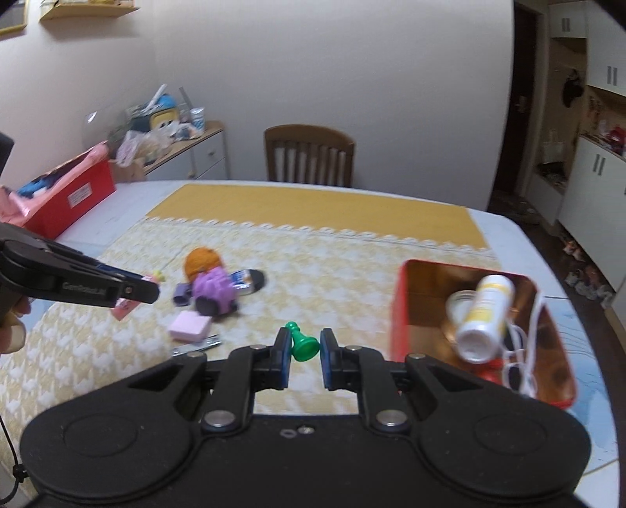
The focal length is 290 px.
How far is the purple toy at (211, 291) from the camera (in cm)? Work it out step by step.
Real size ~ 4.9 cm
Opposite edges: (193, 296), (234, 287)
Size in the image = sqrt((234 - 193)**2 + (296 - 287)**2) = 42 px
Depth = focal length * real size / size in the image = 290 * 4.9 / 42 = 33.8 cm
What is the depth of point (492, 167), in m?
1.098
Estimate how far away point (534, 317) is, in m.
0.228
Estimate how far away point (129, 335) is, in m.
0.305
